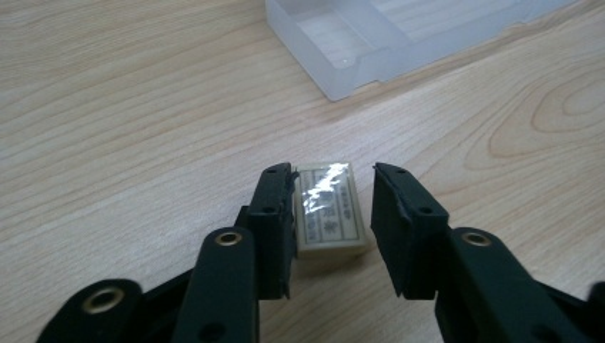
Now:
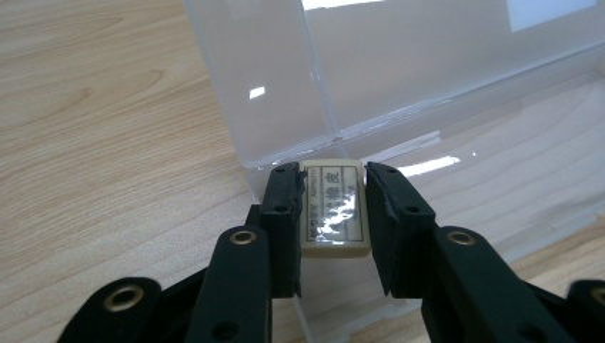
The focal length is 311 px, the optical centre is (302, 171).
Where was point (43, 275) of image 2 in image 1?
[91, 78]
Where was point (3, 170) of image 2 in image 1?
[31, 16]
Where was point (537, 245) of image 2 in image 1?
[485, 42]
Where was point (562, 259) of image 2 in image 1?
[503, 48]
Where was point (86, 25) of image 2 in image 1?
out of view
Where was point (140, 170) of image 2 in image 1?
[162, 13]
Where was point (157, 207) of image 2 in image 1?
[183, 34]
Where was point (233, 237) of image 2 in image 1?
on the gripper
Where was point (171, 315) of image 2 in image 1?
on the gripper
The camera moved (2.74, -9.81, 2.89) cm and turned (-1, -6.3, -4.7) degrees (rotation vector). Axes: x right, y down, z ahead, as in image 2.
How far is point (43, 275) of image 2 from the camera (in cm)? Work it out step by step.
In image 1: (91, 78)
Lens distortion: small
Without the rotation = (91, 78) rotated by (1, 6.3, 4.7) degrees = (144, 63)
Shift in y = 63 - 275 = -212 px
Pixels from centre = 63 - 171 = -108 px
Depth = (focal length * move down - pixels from centre * move ahead) / shift = (311 * (-9.81) - (-108) * 2.89) / (-212) = (-3050.91 - (-312.12)) / (-212) = -2738.79 / (-212) = 12.9 cm
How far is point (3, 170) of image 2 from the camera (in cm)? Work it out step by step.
In image 1: (31, 16)
Lens distortion: small
Without the rotation = (31, 16) rotated by (1, 6.3, 4.7) degrees = (96, 3)
Shift in y = 3 - 170 = -167 px
Pixels from centre = 3 - 171 = -168 px
Depth = (focal length * move down - pixels from centre * move ahead) / shift = (311 * (-9.81) - (-168) * 2.89) / (-167) = (-3050.91 - (-485.52)) / (-167) = -2565.39 / (-167) = 15.4 cm
